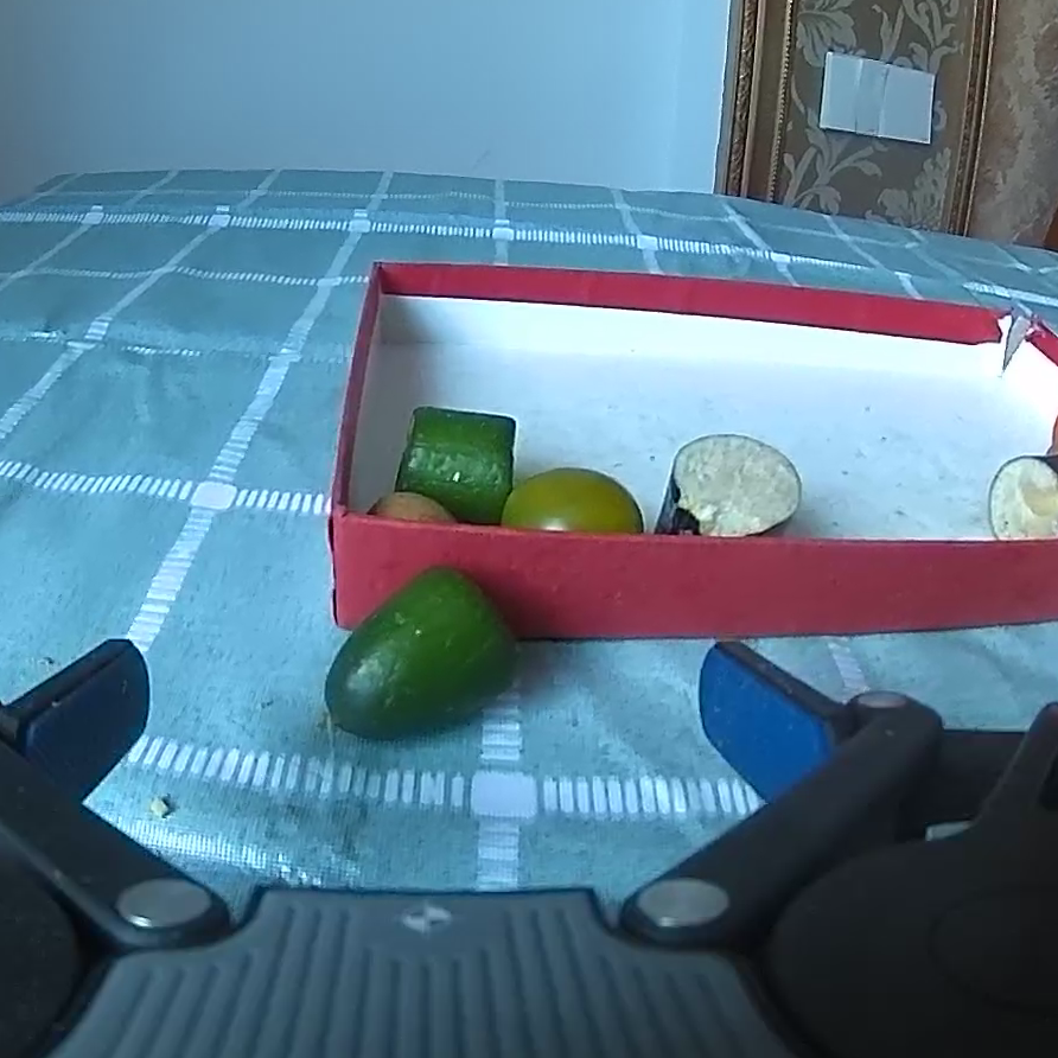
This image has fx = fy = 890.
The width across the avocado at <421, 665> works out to three centimetres.
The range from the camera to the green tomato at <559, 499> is twenty-one centimetres.
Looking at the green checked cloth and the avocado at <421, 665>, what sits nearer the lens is the avocado.
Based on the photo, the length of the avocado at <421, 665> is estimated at four centimetres.
